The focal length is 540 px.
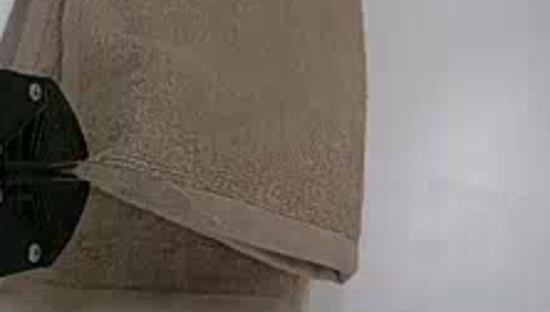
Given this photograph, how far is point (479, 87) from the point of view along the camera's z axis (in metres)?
0.390

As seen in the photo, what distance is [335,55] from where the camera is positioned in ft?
1.043

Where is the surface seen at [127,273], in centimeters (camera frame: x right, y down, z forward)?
(-6.7, 5.4, 24.3)

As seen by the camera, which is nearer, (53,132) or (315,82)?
(53,132)

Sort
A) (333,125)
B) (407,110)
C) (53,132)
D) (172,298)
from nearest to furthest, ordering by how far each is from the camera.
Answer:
(53,132) < (172,298) < (333,125) < (407,110)

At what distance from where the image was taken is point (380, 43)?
0.365m

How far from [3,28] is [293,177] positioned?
16.0 centimetres

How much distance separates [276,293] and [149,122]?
0.104 metres

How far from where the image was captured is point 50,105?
6.91 inches

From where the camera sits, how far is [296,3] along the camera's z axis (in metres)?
0.317

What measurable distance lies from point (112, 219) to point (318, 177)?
104 mm

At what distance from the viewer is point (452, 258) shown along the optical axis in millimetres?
327

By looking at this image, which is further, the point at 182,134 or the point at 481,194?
the point at 481,194

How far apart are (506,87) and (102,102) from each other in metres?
0.295

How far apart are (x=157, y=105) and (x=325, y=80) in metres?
0.103

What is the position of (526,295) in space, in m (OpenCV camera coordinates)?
(0.160, 0.089, 0.340)

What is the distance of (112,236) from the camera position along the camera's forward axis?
0.797 ft

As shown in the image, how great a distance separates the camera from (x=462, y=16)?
410mm

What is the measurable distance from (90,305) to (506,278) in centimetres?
25.1

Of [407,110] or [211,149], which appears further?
[407,110]

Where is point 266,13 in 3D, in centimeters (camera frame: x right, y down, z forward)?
(-0.5, -8.0, 30.5)

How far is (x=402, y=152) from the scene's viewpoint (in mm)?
340

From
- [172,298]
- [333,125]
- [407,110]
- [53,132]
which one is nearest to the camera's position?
[53,132]
